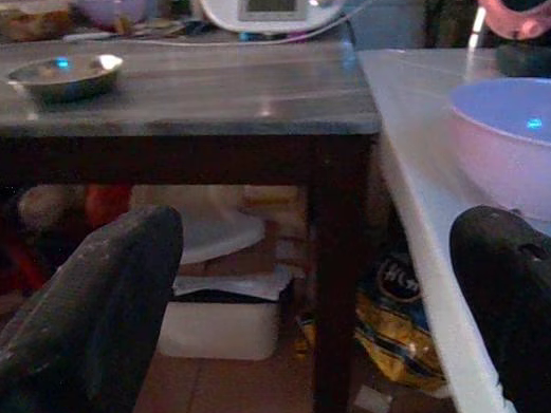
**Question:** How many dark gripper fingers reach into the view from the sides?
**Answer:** Two.

**Question:** Report the depth value at the spot at pixel [74, 35]. (Unit: cm)
**Answer:** 84.6 centimetres.

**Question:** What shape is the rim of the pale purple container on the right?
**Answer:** Its rim is round.

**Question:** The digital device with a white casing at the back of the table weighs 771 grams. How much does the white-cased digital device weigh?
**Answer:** 771 grams.

**Question:** What's farther from the viewpoint: the spot at pixel [305, 23] or the bowl at [542, 152]?
**Answer:** The spot at pixel [305, 23].

**Question:** How far from the bowl at [542, 152] is the spot at pixel [305, 23], in cm?
**Answer:** 59.7 centimetres.

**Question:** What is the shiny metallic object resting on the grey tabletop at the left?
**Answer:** It is a shallow metal bowl.

